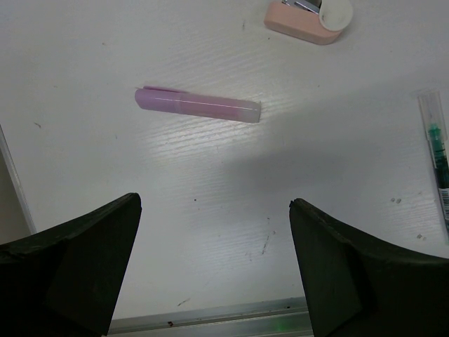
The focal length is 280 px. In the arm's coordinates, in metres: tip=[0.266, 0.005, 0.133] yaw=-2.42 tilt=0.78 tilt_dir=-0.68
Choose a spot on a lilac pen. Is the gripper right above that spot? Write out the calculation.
Lilac pen: pixel (164, 100)
Spot straight below the gripper: (239, 173)
Error right in the image ≈ -0.068 m
Error up in the image ≈ 0.069 m
Image right, in the arm's axes = (cos(yaw), sin(yaw)) = (cos(-2.42), sin(-2.42)) = (-0.751, -0.661)
Image up, in the arm's axes = (-sin(yaw), cos(yaw)) = (0.661, -0.751)
Move = error right × image right + error up × image up = -0.068 × (-0.751, -0.661) + 0.069 × (0.661, -0.751) = (0.097, -0.007) m
New position = tip + move = (0.266, 0.005) + (0.097, -0.007) = (0.363, -0.002) m
Length of the move = √(0.097² + (-0.007)²) = 0.097 m
Lined up (within 0.02 m)? 0.097 ≥ 0.02, so no
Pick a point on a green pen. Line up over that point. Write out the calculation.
Green pen: pixel (429, 100)
Spot straight below the gripper: (239, 173)
Error right in the image ≈ 0.164 m
Error up in the image ≈ 0.068 m
Image right, in the arm's axes = (cos(yaw), sin(yaw)) = (cos(-2.42), sin(-2.42)) = (-0.751, -0.661)
Image up, in the arm's axes = (-sin(yaw), cos(yaw)) = (0.661, -0.751)
Move = error right × image right + error up × image up = 0.164 × (-0.751, -0.661) + 0.068 × (0.661, -0.751) = (-0.078, -0.159) m
New position = tip + move = (0.266, 0.005) + (-0.078, -0.159) = (0.188, -0.154) m
Length of the move = √((-0.078)² + (-0.159)²) = 0.177 m
Lined up to begin with (within 0.02 m)? 0.177 ≥ 0.02, so no
